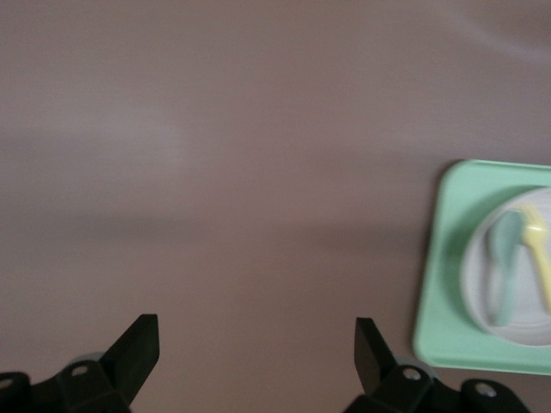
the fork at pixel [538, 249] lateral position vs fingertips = 12.4 inches to the right
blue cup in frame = No
